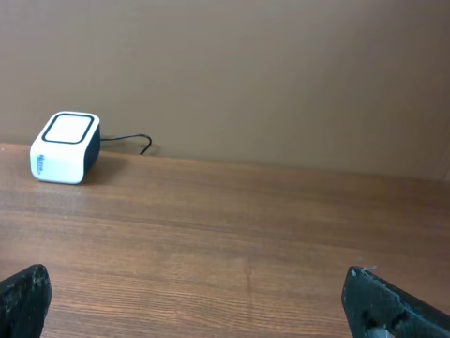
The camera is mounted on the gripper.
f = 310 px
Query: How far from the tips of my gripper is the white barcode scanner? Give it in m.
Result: Something like 0.45 meters.
